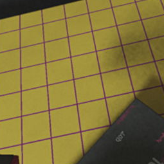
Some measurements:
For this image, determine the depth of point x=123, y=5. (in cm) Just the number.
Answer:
28
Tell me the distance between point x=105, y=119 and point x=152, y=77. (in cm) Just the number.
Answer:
5
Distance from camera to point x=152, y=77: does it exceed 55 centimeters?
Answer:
nope
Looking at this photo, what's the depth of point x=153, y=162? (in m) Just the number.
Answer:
0.19
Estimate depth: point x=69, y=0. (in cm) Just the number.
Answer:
56
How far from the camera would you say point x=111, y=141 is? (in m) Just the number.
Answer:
0.20
